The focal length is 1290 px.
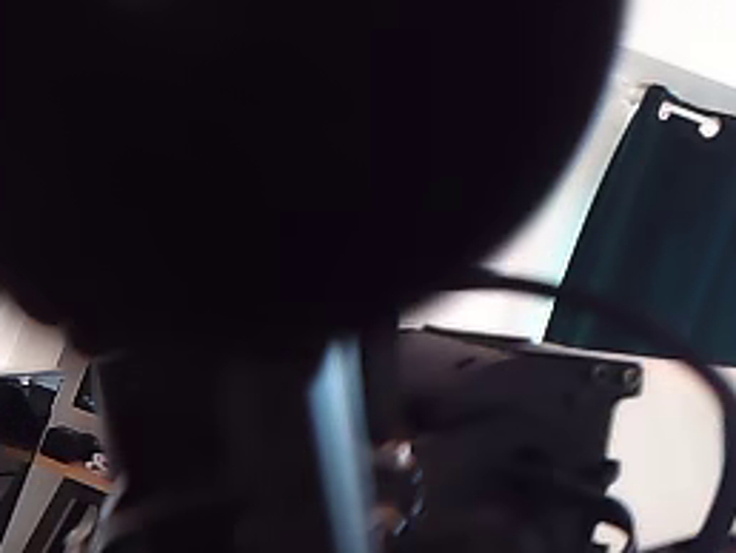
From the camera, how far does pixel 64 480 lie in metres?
2.962

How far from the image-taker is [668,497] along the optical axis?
0.349 metres

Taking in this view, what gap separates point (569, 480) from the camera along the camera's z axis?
32.3 cm

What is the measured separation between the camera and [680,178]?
12.110 ft

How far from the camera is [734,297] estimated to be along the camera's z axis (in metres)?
3.669

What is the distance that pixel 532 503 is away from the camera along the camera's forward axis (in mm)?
315

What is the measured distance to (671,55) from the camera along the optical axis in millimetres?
3592
